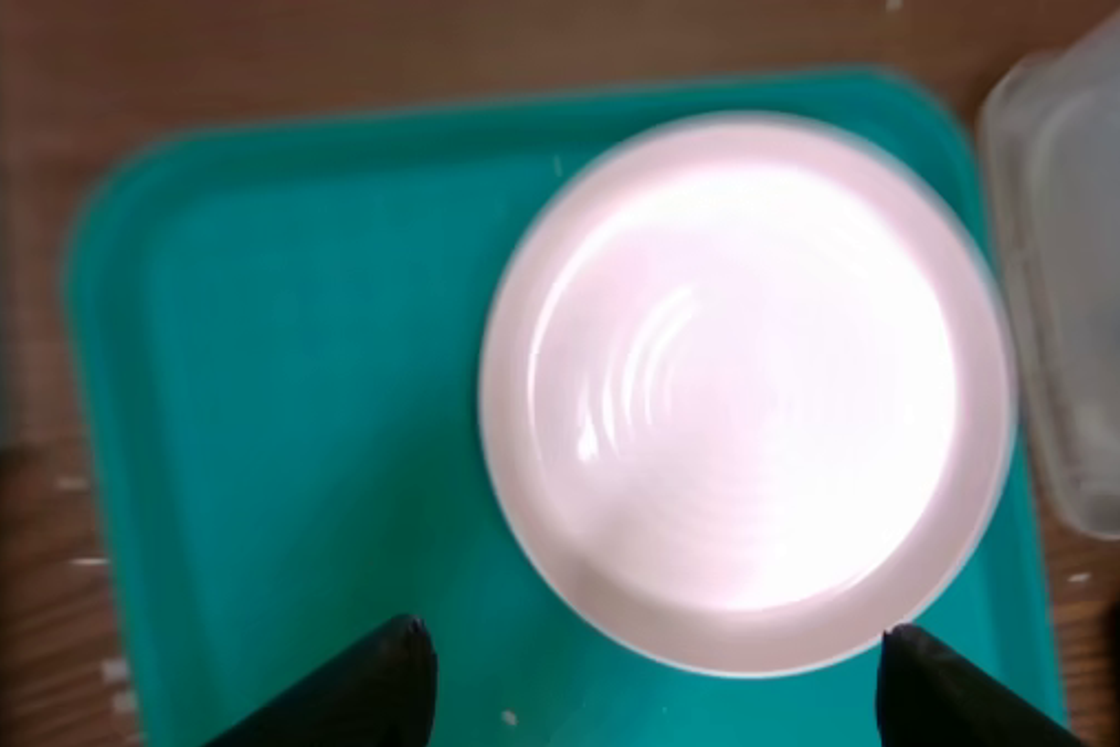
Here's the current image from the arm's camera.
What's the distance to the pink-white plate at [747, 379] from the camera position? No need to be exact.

10 in

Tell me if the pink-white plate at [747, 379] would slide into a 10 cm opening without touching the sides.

no

